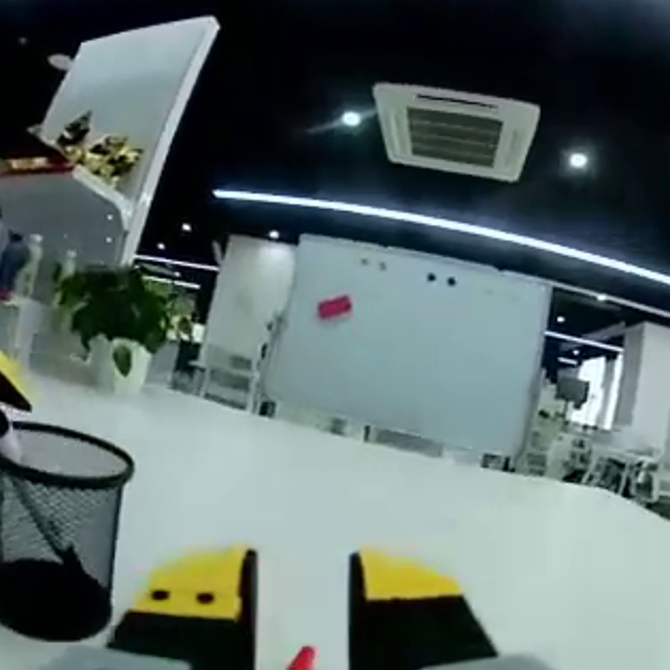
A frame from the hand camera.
If the hand sits mid-frame, which side of it, left or right, has more room to spare because of the potted plant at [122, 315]?
Answer:
right
Does the pen holder at [52, 507] fall inside the left half of the frame?
Answer:
yes
Using clock directions with 12 straight ahead, is the potted plant nearer 9 o'clock or 3 o'clock for someone behind the camera facing the same way?
Answer:
9 o'clock
